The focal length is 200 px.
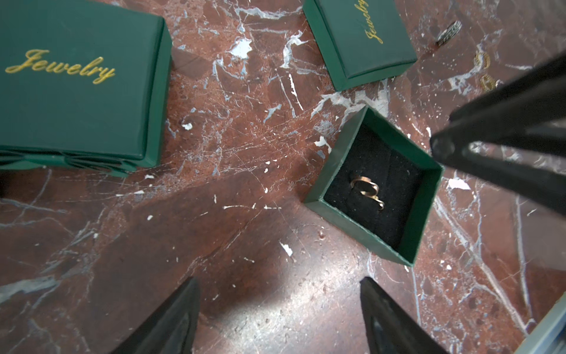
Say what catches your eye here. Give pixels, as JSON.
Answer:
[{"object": "silver-grey banded ring", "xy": [449, 33]}]

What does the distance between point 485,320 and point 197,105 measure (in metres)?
0.311

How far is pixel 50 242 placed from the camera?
11.8cm

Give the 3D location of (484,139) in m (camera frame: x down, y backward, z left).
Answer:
(-0.014, -0.084, -0.086)

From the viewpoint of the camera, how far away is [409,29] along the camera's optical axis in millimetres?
223

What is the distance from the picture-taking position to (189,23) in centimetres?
16.1

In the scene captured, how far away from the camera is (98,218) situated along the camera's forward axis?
0.125 metres

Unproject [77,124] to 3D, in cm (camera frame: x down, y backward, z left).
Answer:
(-2.5, -10.0, 10.3)

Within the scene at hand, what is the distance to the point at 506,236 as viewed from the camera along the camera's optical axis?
0.208 metres

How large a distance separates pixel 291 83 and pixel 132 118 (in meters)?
0.122

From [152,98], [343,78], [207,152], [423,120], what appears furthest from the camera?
[423,120]

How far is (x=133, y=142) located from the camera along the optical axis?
10.5 cm

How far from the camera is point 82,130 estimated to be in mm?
100

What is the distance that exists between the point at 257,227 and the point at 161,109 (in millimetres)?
98

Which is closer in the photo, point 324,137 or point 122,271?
point 122,271

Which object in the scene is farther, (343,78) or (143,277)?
(343,78)

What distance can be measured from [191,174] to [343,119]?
0.136 meters

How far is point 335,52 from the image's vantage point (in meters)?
0.170
